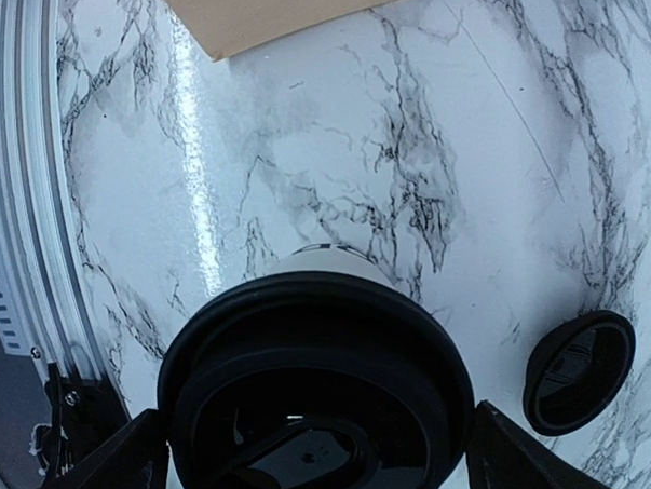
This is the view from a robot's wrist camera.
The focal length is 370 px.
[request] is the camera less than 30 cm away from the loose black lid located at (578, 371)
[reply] yes
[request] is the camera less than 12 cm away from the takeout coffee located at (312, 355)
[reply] yes
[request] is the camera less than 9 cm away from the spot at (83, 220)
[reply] no
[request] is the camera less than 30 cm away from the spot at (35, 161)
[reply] yes
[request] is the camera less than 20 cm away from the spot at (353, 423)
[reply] yes
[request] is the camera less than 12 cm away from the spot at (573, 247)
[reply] no
